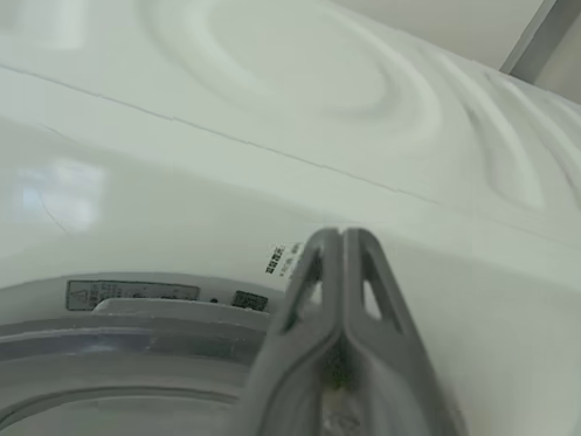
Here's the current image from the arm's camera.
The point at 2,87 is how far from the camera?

Roughly 10.9 in from the viewpoint.

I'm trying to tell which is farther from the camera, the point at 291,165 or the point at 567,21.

The point at 567,21 is further away.

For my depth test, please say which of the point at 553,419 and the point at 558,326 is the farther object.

the point at 553,419

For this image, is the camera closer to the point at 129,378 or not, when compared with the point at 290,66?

yes

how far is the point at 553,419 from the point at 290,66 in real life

Best guess: 12.7 in.

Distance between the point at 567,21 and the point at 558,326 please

That's roughly 28.2 in.

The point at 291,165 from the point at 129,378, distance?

About 6.0 in, straight-line.

